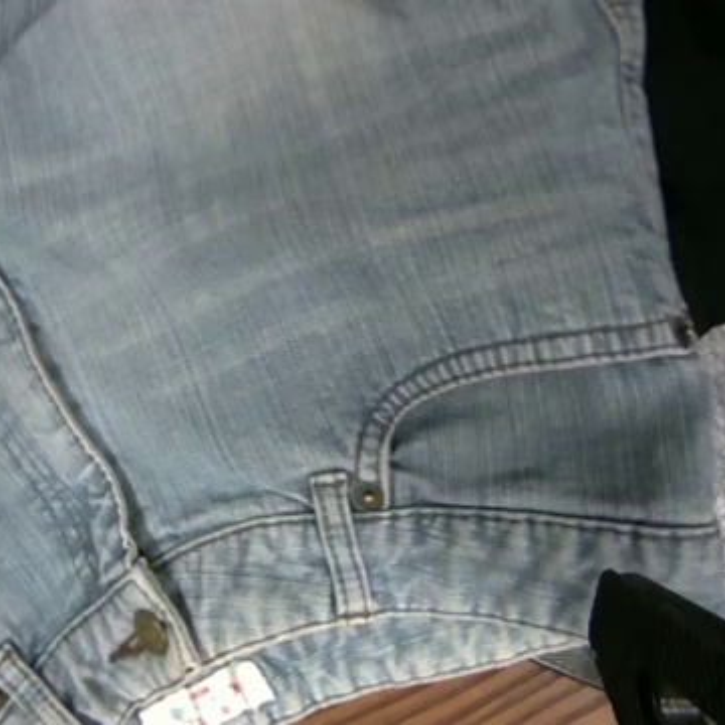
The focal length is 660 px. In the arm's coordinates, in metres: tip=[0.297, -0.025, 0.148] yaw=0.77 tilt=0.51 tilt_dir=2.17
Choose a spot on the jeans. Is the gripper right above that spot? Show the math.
Jeans: pixel (170, 305)
Going straight down, the gripper lands at: (253, 481)
Error right in the picture ≈ -0.034 m
Error up in the picture ≈ 0.067 m
Picture right, in the arm's axes = (cos(yaw), sin(yaw)) = (cos(0.77), sin(0.77)) = (0.718, 0.696)
Picture up, in the arm's axes = (-sin(yaw), cos(yaw)) = (-0.696, 0.718)
Move = error right · picture right + error up · picture up = -0.034 · (0.718, 0.696) + 0.067 · (-0.696, 0.718) = (-0.071, 0.024) m
New position = tip + move = (0.297, -0.025) + (-0.071, 0.024) = (0.226, -0.001) m
Distance to move = √((-0.071)² + 0.024²) = 0.075 m
Lined up (within 0.02 m)? 0.075 ≥ 0.02, so no
